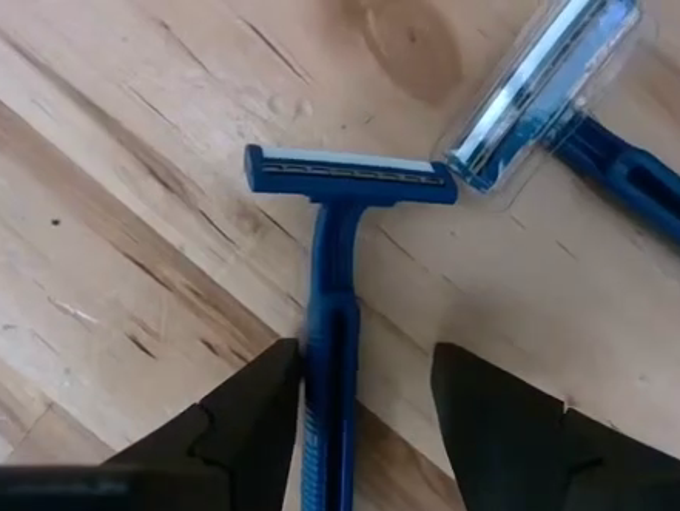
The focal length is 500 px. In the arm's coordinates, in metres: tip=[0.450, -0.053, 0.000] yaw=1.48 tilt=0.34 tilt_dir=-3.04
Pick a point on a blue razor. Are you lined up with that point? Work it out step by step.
Blue razor: pixel (350, 182)
Where the gripper would land: (377, 368)
Offset right in the image ≈ -0.004 m
Offset up in the image ≈ 0.036 m
Image right, in the arm's axes = (cos(yaw), sin(yaw)) = (cos(1.48), sin(1.48)) = (0.091, 0.996)
Image up, in the arm's axes = (-sin(yaw), cos(yaw)) = (-0.996, 0.091)
Move = offset right × image right + offset up × image up = -0.004 × (0.091, 0.996) + 0.036 × (-0.996, 0.091) = (-0.036, -0.001) m
Goal = tip + move = (0.450, -0.053) + (-0.036, -0.001) = (0.414, -0.054) m
Length of the move = √((-0.036)² + (-0.001)²) = 0.036 m
Lined up (within 0.02 m)? 0.036 ≥ 0.02, so no
